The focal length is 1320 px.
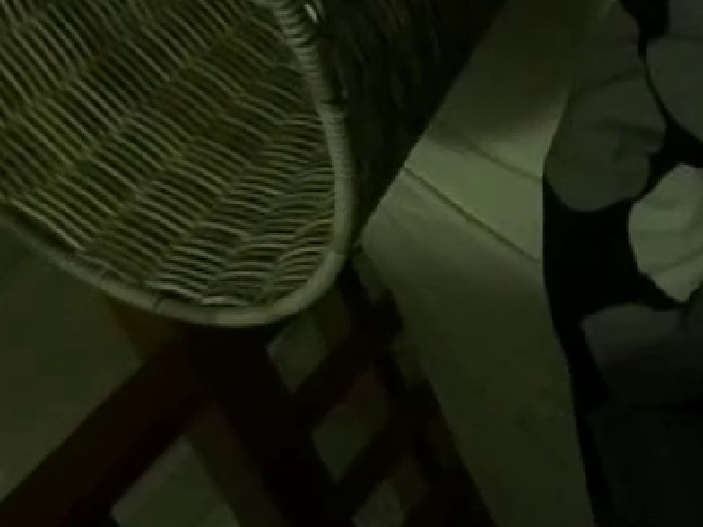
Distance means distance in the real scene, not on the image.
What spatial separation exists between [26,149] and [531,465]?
20.59 inches

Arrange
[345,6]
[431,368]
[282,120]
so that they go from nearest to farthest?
[345,6] → [282,120] → [431,368]

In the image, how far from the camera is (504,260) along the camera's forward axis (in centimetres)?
87.6

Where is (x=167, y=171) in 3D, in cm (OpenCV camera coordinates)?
(-8.4, -4.3, 65.9)

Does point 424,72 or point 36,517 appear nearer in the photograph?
point 424,72

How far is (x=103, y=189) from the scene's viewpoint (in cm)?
65.1

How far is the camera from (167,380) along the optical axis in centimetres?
97.1

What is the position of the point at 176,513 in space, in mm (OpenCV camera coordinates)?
(-232, 343, 1861)

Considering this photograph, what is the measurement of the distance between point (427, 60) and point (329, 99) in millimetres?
79

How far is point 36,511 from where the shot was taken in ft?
2.99

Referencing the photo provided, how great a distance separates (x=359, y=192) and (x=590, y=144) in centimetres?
18.2

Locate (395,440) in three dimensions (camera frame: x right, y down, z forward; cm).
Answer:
(3.7, 14.8, 111.0)

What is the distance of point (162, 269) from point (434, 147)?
275 millimetres

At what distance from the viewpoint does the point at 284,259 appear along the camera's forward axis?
589 millimetres

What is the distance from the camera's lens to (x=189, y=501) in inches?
73.95

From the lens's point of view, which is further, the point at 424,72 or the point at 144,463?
the point at 144,463

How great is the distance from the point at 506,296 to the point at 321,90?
0.47m

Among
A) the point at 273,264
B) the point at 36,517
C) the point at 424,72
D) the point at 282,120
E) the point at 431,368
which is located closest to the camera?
the point at 424,72

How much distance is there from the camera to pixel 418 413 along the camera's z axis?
112.5 centimetres

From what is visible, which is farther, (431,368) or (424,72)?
(431,368)

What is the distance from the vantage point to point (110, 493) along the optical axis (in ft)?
3.07

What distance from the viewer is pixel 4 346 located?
1.67 metres

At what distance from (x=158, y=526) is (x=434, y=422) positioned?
2.623ft
